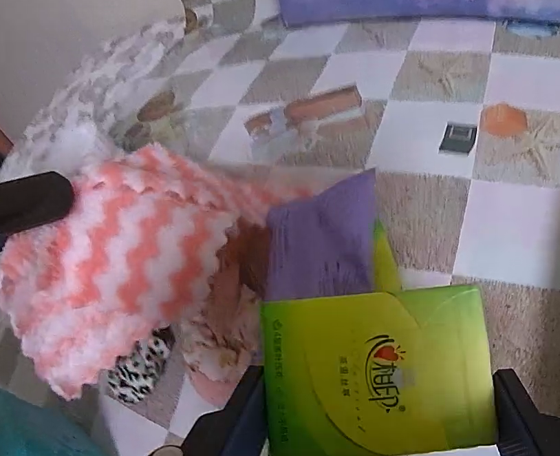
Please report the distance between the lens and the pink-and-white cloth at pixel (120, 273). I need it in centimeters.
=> The camera is 15.5 cm from the pink-and-white cloth at pixel (120, 273).
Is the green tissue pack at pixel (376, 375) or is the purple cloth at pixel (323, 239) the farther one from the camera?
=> The purple cloth is the farther one.
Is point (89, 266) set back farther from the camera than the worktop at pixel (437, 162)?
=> No.
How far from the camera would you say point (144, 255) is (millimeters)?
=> The camera is 161 mm from point (144, 255).
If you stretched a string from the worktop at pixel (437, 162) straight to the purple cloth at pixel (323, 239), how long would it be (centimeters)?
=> My estimate is 9.2 cm.
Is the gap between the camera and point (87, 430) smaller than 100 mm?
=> No.
